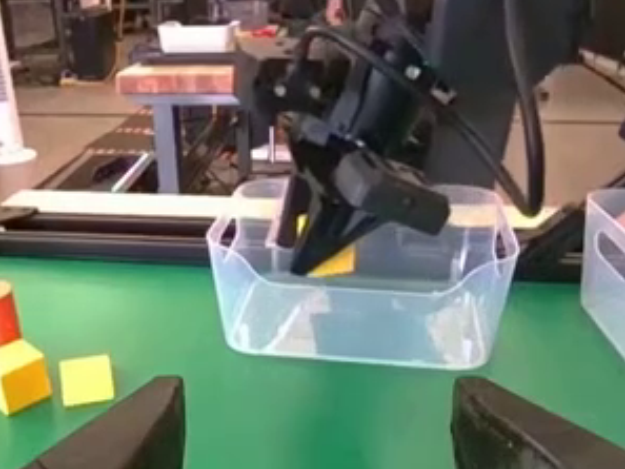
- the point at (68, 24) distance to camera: 507.2 cm.
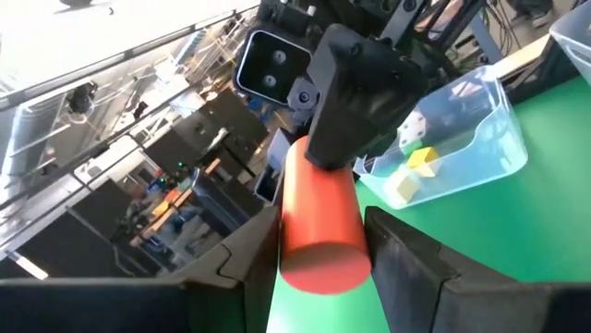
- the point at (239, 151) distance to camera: 449.0 cm.
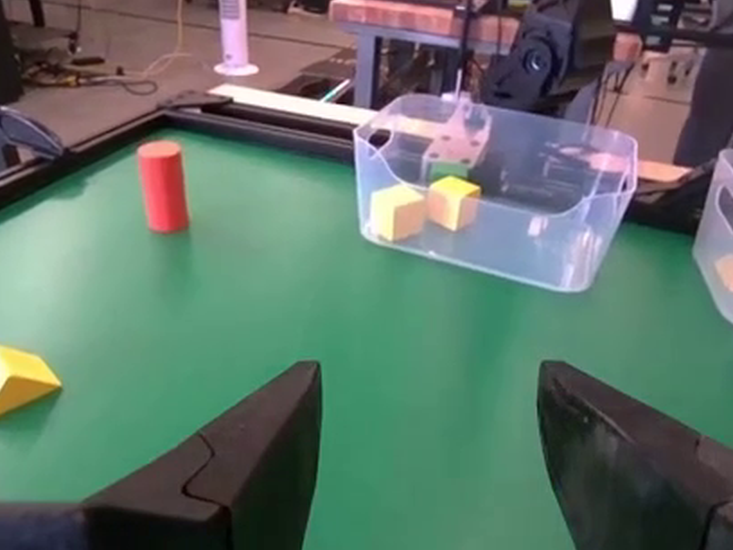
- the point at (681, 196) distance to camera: 48.5 cm.
